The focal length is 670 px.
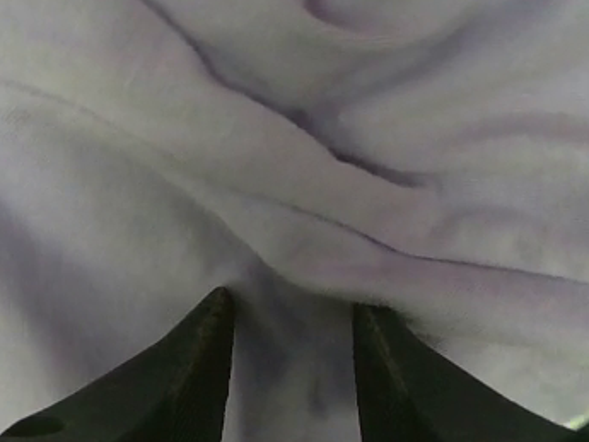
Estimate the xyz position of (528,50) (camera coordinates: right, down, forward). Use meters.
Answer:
(0.043, -0.031, 0.121)

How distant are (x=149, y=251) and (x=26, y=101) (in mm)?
39

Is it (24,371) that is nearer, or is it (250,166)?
(250,166)

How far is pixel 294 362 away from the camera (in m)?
0.145

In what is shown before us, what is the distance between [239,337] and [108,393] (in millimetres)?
57

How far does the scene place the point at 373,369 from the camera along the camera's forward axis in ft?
0.353

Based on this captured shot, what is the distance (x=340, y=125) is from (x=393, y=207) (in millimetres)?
19

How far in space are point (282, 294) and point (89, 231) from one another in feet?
0.139

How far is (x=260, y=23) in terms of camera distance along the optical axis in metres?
0.123

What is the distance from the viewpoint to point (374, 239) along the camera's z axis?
13.3 cm

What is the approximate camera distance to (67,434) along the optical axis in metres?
0.072

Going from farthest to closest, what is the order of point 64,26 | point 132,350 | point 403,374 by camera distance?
point 132,350
point 64,26
point 403,374

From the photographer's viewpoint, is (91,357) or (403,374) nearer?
(403,374)

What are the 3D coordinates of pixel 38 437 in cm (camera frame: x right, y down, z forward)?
(-2.7, 2.3, 7.1)

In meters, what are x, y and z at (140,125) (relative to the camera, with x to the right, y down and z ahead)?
(-0.030, -0.019, 0.131)

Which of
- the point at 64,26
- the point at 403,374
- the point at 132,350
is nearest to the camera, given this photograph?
the point at 403,374

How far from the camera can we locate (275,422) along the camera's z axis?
0.148 metres

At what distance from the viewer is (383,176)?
132 mm

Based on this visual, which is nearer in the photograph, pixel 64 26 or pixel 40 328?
pixel 64 26

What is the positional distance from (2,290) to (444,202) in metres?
0.096

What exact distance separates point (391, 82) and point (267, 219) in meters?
0.036

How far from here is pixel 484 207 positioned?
13.1 cm

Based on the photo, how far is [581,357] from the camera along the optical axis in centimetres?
13.6
